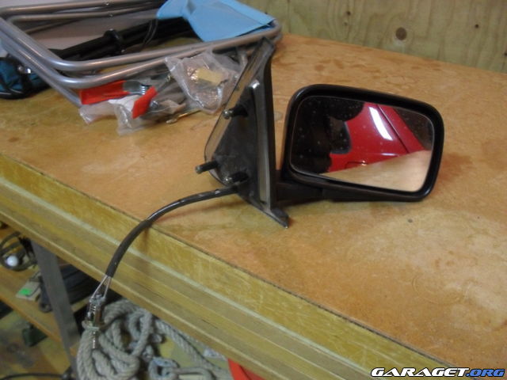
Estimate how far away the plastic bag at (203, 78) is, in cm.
91.3
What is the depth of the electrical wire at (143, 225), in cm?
61.2
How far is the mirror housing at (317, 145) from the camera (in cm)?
58.4
